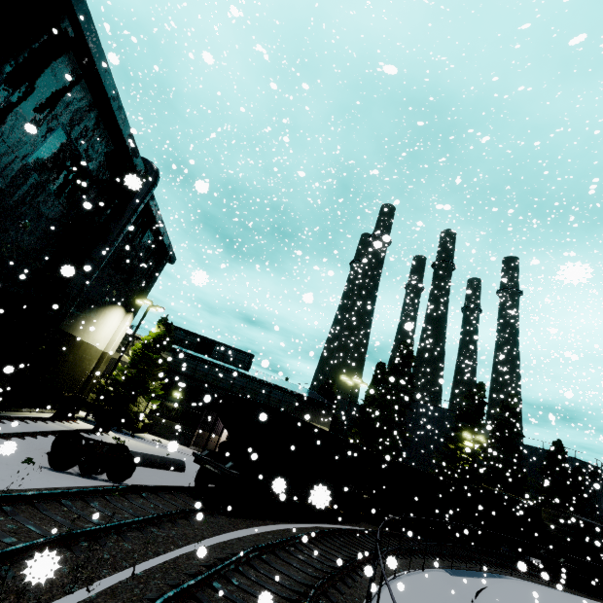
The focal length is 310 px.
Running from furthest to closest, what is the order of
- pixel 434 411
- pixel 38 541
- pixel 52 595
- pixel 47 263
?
pixel 434 411 → pixel 47 263 → pixel 38 541 → pixel 52 595

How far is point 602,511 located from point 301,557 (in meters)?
58.1

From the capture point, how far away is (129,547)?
24.5ft

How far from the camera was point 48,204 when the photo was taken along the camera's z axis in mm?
15318

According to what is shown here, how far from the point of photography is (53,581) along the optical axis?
5.48 m

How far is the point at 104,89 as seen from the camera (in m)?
14.7

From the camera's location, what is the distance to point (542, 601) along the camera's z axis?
1623cm

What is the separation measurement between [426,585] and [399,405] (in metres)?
26.5

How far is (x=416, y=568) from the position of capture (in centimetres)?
1477

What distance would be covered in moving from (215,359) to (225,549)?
2604 cm

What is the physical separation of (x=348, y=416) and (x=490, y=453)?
86.1ft

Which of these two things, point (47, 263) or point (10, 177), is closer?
point (10, 177)

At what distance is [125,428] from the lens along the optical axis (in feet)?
80.5

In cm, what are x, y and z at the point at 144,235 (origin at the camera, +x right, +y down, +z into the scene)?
(-1293, -538, 2571)

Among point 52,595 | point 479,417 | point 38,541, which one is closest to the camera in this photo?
point 52,595

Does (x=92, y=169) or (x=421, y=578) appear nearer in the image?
(x=421, y=578)

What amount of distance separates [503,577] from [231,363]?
1088 inches

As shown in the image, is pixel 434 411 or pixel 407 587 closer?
pixel 407 587

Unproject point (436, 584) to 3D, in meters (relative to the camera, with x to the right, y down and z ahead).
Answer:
(5.82, 12.21, 13.53)

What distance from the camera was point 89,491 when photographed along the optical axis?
30.5 ft

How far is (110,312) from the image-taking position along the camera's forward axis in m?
25.1

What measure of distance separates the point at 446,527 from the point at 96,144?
36656 millimetres

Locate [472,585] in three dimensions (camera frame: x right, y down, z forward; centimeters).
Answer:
(901, 1502, 1651)
